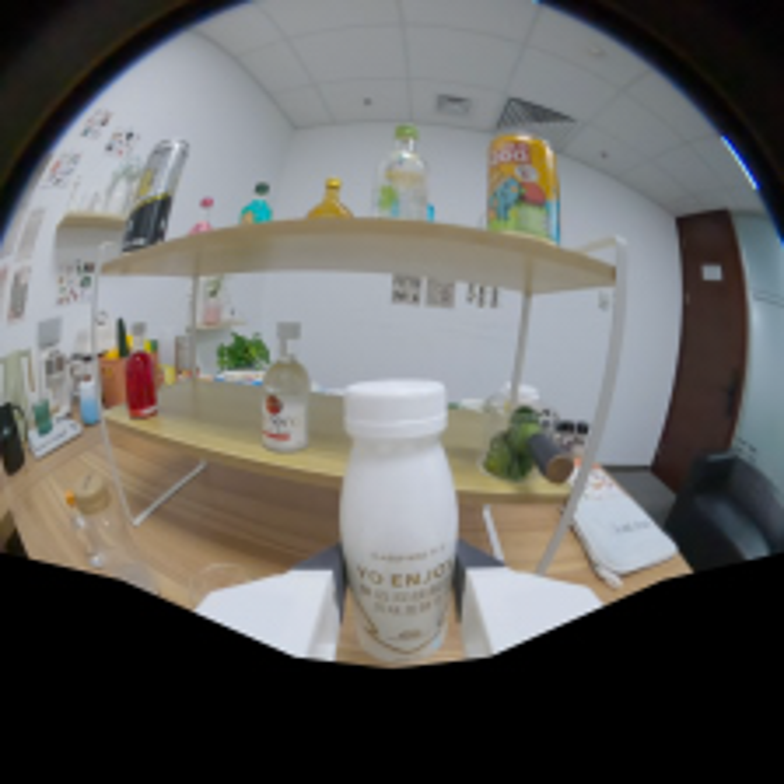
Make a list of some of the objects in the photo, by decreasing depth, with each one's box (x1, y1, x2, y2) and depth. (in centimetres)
- green plant: [217, 332, 270, 371], 137.0 cm
- pink bottle: [203, 298, 220, 326], 132.5 cm
- green plant: [203, 276, 224, 298], 126.3 cm
- clear glass bottle: [238, 182, 273, 224], 28.3 cm
- yellow glass bottle: [308, 178, 354, 217], 27.9 cm
- wooden two-tier shelf: [102, 217, 616, 504], 26.3 cm
- red bottle: [126, 322, 158, 420], 23.3 cm
- clear glass bottle: [262, 322, 312, 452], 21.1 cm
- clear glass bottle: [371, 126, 427, 220], 16.7 cm
- yellow drink can: [486, 133, 560, 245], 14.5 cm

